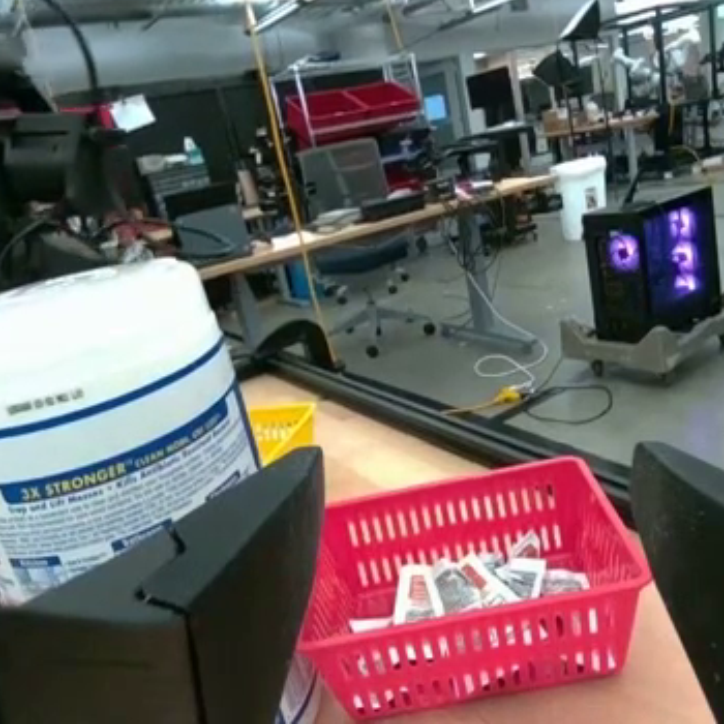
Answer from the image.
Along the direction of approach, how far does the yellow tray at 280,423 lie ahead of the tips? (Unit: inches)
~15.2 in.
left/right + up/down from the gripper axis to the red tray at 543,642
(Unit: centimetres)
Right: 4.6 cm, down: 15.6 cm.
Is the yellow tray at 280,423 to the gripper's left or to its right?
Left.
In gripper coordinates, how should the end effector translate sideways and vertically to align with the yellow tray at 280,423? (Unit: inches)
Left: 4.5 in, down: 7.2 in.
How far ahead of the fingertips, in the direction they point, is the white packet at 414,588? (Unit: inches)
~7.0 in.
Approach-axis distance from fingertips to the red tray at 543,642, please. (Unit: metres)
~0.125 m.
